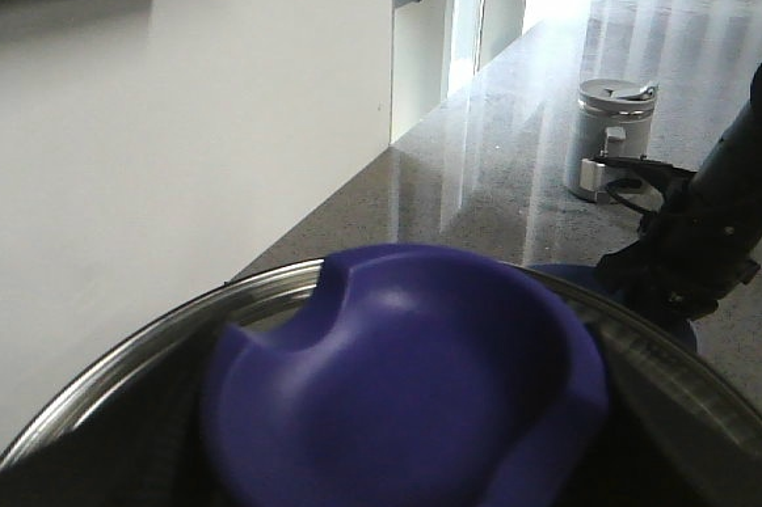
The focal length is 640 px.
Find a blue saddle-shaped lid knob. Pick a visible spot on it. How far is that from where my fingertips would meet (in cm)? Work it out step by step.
Where the fingertips would meet: at (397, 363), depth ≈ 11.6 cm
Blue saddle-shaped lid knob: at (432, 389), depth ≈ 9.7 cm
Ahead = object depth − fingertip depth = 9.7 − 11.6 = -1.9 cm
Right of the fingertips ≈ 0.5 cm
Down from the fingertips ≈ -0.1 cm
Distance = √(ahead² + right² + down²) = √((-1.9)² + 0.5² + (-0.1)²) = 2.0 cm
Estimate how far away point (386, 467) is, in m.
0.087
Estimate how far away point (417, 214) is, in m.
0.719
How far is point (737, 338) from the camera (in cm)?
55.5
